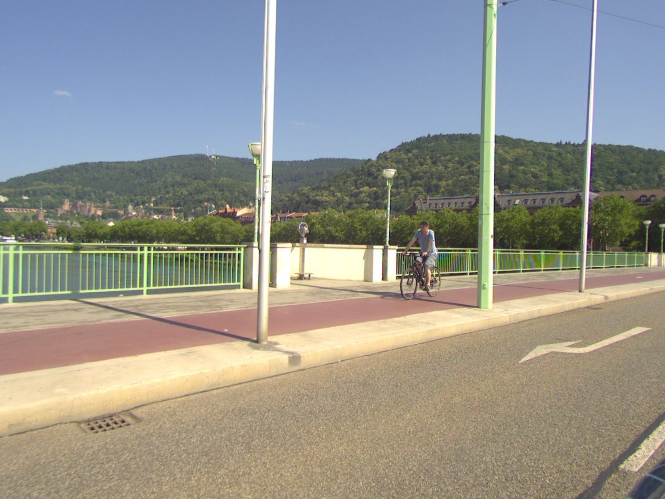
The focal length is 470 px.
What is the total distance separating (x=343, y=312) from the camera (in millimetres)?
8514

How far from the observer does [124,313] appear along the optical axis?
7355 millimetres

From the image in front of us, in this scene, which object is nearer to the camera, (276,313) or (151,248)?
(276,313)

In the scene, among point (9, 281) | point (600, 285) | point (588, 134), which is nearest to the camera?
point (9, 281)

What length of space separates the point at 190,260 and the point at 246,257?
1569mm

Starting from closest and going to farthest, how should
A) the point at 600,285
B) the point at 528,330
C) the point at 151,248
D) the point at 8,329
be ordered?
1. the point at 8,329
2. the point at 528,330
3. the point at 151,248
4. the point at 600,285

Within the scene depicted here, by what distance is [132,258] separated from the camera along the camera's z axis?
921 cm

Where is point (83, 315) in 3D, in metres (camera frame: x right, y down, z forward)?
(-3.88, 0.99, 6.97)

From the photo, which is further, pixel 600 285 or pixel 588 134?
pixel 600 285

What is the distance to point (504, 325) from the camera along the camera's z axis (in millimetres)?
9272

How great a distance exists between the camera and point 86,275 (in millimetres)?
8578

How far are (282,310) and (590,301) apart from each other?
29.0 ft

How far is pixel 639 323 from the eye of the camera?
10.2 metres

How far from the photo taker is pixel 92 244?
871 cm

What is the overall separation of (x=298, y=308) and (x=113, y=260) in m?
3.87

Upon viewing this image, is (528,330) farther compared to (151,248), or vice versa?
(151,248)

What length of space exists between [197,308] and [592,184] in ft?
40.0

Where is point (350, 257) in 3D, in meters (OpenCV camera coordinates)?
(0.55, 0.23, 14.78)

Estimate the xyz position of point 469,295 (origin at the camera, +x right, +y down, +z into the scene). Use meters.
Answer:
(3.36, 1.09, 12.11)

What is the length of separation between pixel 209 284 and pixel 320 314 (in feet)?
11.8

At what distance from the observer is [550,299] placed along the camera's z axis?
12209 millimetres

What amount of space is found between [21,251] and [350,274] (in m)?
9.27

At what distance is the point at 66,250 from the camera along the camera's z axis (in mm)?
8365
